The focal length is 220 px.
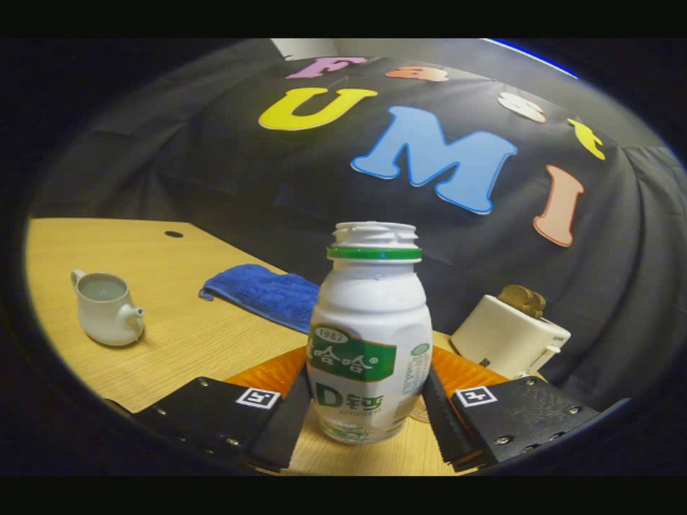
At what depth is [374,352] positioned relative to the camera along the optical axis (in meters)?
0.08

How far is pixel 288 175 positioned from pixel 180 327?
1.484 feet

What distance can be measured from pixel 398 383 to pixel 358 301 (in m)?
0.05

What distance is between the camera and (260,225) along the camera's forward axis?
52.8 cm

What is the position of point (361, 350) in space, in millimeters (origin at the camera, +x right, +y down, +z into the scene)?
(7, 41, 77)

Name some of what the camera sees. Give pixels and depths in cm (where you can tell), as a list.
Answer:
- blue towel (262, 295): 31.7 cm
- teapot (106, 307)
- water bottle (370, 332)
- wooden table (194, 336): 18.6 cm
- white toaster (510, 336): 24.7 cm

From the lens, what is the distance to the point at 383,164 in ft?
1.46

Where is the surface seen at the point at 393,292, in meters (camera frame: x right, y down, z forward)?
(0.020, 0.016, 0.083)

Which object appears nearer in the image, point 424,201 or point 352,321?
point 352,321

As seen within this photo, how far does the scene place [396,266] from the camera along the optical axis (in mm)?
86

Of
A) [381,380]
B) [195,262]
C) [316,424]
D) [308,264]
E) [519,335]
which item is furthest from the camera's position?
[308,264]

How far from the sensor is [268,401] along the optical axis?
0.06 meters

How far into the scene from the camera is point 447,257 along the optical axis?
444 mm

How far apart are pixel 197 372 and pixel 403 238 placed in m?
0.22

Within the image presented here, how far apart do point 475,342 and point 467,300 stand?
0.469ft

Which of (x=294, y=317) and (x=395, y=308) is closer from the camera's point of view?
(x=395, y=308)

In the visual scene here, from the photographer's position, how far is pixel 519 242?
40.3 cm

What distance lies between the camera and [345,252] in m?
0.09
